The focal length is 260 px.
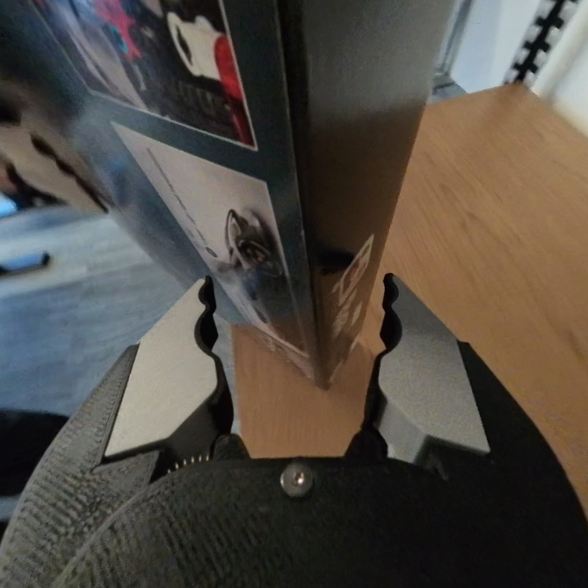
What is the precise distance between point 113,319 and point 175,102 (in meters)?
1.363

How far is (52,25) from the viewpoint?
0.081 m

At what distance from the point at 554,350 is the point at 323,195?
35.4 centimetres

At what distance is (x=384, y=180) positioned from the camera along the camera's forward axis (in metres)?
0.103

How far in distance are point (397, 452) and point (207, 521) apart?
4.8 centimetres

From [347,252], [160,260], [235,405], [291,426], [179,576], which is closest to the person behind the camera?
[179,576]

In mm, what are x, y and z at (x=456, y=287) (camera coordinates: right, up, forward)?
(205, 8, 325)

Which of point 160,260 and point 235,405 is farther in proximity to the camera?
point 235,405

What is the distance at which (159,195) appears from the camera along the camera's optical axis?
12.1 centimetres

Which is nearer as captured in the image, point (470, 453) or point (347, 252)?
point (470, 453)

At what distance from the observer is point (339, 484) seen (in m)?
0.049

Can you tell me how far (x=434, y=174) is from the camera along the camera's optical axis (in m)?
0.418

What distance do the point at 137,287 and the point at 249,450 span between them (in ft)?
3.938

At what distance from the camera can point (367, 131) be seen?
2.91 inches

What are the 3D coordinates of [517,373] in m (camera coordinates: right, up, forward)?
(0.237, -0.083, 0.272)

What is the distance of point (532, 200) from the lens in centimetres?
37.1

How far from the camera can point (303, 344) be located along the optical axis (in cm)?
15.5

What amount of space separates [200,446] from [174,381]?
1.9cm

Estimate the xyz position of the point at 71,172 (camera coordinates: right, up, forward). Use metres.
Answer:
(-0.157, 0.087, 0.193)

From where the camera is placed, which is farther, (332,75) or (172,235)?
(172,235)

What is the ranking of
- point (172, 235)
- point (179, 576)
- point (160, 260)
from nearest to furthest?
point (179, 576)
point (172, 235)
point (160, 260)

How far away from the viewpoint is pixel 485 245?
1.140ft

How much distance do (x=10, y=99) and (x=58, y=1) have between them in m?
0.144
